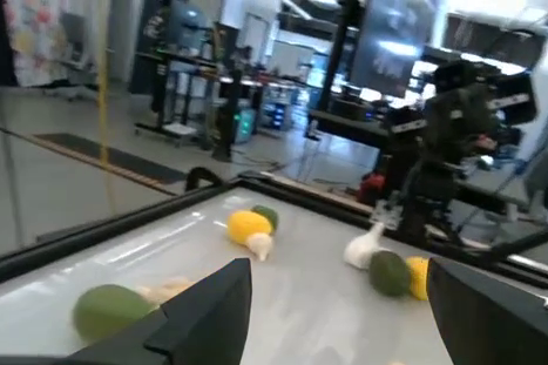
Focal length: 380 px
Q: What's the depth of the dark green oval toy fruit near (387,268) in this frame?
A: 50.6 cm
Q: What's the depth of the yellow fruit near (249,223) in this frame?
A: 53.8 cm
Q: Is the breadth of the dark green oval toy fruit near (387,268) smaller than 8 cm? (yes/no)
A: yes
